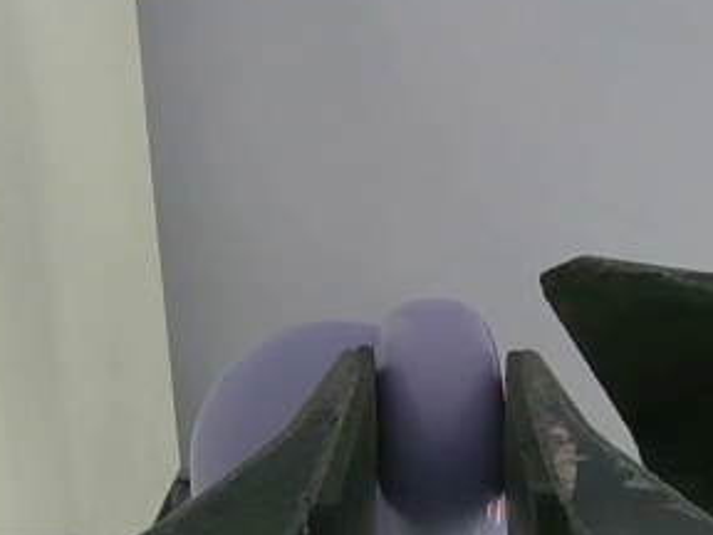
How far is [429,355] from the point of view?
0.145 metres

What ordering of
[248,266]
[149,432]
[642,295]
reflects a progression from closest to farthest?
1. [642,295]
2. [149,432]
3. [248,266]

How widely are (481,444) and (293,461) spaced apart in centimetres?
4.7

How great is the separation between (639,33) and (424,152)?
18.5cm

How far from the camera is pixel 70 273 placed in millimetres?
512

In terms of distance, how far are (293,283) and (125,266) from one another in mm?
176

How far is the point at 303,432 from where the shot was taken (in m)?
0.110

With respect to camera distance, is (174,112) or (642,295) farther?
(174,112)

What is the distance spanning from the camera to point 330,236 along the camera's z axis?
2.466 ft

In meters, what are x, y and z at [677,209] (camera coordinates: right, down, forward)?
(0.251, -0.046, 0.736)

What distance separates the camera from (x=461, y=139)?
0.729 metres

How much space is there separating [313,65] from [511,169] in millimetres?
168

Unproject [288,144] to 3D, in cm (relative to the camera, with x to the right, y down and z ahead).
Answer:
(-5.0, -9.3, 73.6)

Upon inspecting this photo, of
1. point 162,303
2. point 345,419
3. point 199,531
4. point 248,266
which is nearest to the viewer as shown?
point 199,531

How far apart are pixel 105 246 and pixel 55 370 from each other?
10.7 centimetres

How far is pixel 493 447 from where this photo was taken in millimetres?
142

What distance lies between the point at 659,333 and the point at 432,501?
11.4 centimetres

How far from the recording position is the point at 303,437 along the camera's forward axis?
108 mm

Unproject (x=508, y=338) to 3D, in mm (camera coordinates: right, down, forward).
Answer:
(122, 56, 762)

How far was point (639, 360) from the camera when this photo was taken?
24.1 cm

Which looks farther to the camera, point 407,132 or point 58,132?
point 407,132

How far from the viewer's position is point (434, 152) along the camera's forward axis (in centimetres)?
73.2

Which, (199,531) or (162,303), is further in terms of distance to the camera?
(162,303)
